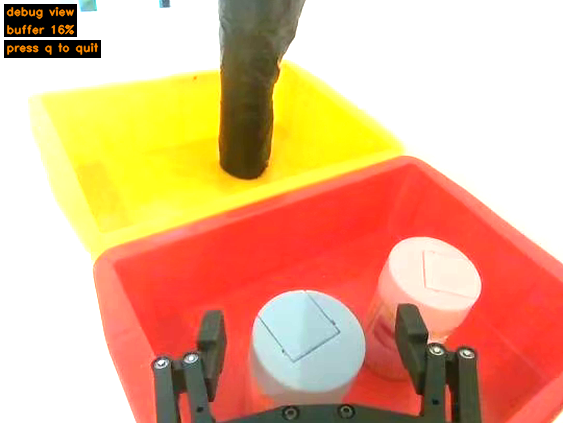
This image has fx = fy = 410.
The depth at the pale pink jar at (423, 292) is 8.2 in.
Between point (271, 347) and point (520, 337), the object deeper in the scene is point (520, 337).
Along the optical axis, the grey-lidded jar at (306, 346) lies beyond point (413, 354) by 1.1 in.
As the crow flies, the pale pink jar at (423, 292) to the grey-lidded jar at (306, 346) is 2.8 in.
